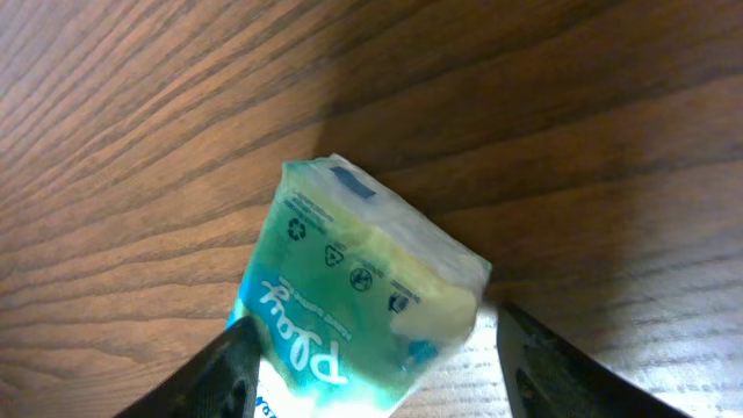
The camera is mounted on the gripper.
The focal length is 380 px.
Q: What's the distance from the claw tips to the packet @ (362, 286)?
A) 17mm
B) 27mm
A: B
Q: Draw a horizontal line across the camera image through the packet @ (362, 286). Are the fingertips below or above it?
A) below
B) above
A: A
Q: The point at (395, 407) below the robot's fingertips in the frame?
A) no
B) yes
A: B
